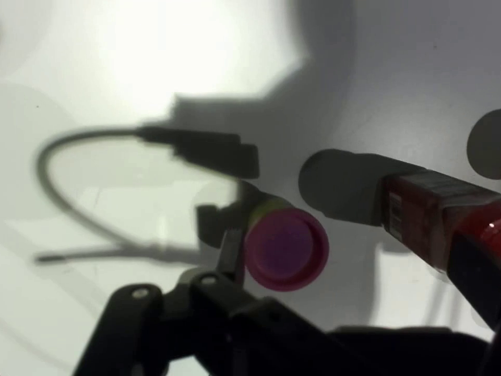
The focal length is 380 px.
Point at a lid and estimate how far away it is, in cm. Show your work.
Location: (287, 247)
Endpoints: (264, 215), (307, 283)
Size in the image = sqrt((307 - 264)**2 + (283 - 215)**2) = 80 px
Actual size ~ 4.9 cm
Distance from the camera = focal length * actual size / size in the image = 380 * 4.9 / 80 = 23.3 cm
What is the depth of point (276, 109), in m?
0.258
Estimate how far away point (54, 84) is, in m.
0.234
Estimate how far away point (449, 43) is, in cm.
26.5
